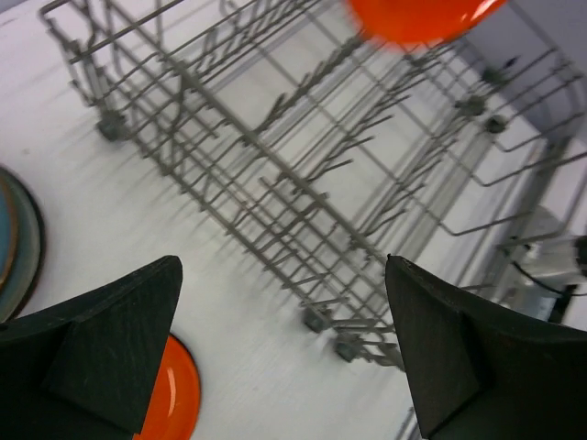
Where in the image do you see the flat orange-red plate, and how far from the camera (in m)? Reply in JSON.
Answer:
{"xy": [175, 395], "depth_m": 0.367}

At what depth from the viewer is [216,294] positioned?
1.344ft

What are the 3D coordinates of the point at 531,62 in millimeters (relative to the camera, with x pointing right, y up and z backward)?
(418, 288, -629)

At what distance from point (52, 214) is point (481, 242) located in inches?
22.36

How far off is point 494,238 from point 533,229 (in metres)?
0.07

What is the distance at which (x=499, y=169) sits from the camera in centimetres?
58.9

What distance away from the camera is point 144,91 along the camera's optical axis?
40.2cm

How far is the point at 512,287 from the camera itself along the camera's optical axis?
51.7cm

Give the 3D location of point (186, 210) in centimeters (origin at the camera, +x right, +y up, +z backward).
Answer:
(-13.0, 1.7, -42.6)

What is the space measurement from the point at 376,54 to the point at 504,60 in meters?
0.27

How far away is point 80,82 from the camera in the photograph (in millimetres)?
429

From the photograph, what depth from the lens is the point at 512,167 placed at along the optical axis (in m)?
0.60

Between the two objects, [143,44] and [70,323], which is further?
[143,44]

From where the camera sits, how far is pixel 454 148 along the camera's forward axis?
571 mm

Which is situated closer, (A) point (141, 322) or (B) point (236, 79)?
(A) point (141, 322)

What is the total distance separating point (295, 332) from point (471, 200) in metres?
0.35

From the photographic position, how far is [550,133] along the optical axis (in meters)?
0.66

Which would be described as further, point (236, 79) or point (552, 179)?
point (552, 179)
